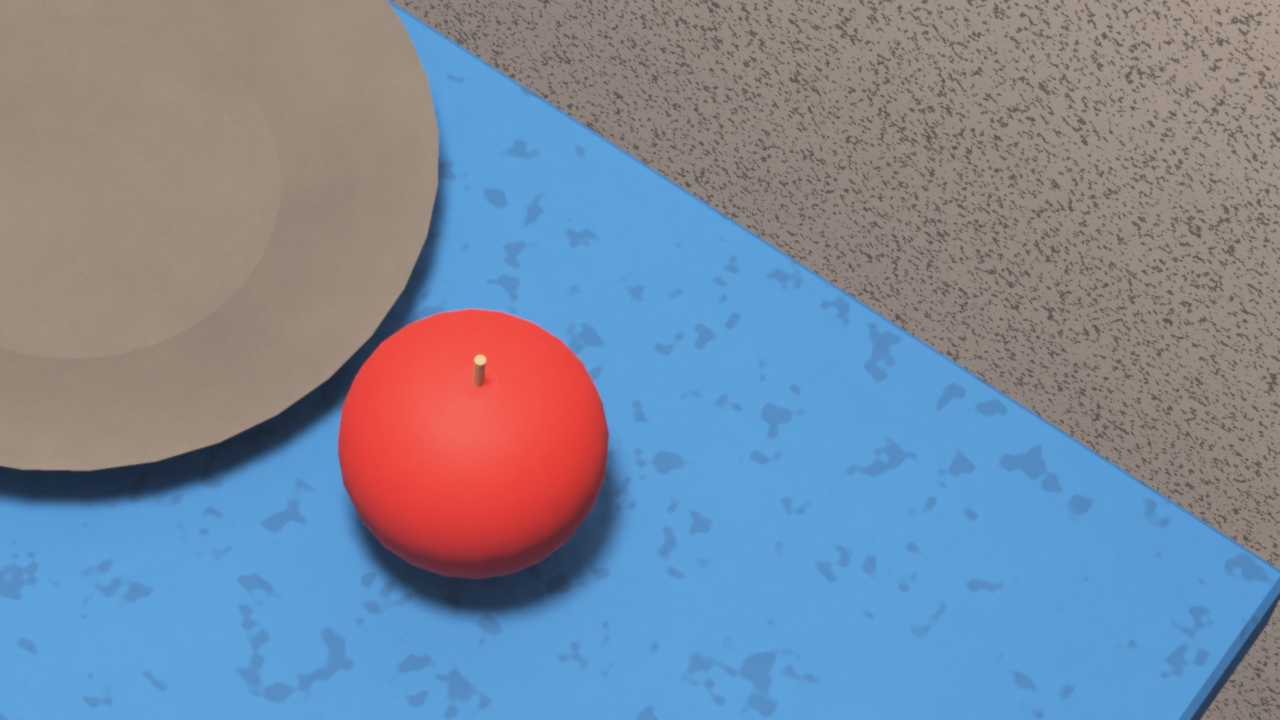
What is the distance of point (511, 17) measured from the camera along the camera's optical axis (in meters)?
1.300

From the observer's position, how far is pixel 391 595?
894 mm

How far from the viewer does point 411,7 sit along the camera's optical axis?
1.336 meters

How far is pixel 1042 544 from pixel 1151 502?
0.029 metres

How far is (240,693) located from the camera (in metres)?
0.880

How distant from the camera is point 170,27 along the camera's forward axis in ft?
3.151

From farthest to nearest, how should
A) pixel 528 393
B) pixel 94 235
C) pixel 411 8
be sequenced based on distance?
pixel 411 8
pixel 94 235
pixel 528 393

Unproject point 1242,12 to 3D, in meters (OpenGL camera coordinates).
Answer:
(0.163, 0.094, -1.063)

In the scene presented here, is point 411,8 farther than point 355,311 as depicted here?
Yes

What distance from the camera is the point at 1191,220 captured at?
3.767 ft

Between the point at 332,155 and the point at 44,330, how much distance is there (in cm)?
8.1

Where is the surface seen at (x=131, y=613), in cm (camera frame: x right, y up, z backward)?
(-11.5, -5.7, -88.7)

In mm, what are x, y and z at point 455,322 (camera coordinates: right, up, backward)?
(-41, 8, -872)

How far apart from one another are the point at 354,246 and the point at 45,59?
3.73 inches

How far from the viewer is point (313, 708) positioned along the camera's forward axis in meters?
0.879

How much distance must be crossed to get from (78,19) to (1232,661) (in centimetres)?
31.8

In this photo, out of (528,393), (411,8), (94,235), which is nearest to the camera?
(528,393)

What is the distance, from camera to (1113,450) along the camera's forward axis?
126.8 centimetres

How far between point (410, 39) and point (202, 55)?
0.052 m

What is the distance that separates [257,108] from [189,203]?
31 millimetres

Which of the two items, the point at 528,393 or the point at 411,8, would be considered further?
the point at 411,8

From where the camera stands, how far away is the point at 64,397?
35.48 inches
